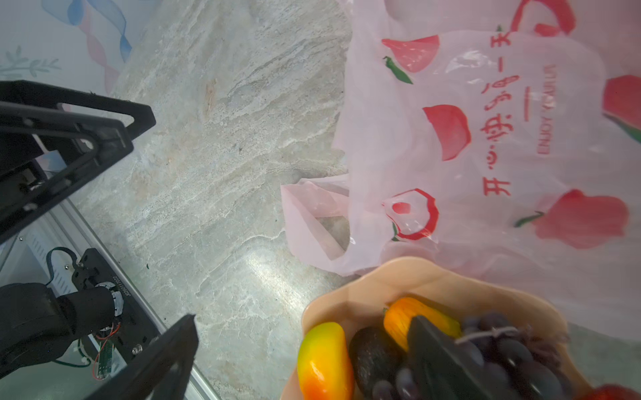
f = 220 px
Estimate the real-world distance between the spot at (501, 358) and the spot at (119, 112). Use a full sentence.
The distance separating the spot at (501, 358) and the spot at (119, 112) is roughly 31.9 centimeters.
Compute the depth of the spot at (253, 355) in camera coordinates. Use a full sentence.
From the lens, the spot at (253, 355) is about 29.7 centimeters away.
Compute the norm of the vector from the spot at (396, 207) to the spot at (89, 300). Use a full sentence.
From the spot at (396, 207) to the spot at (89, 300) it is 43.7 centimeters.
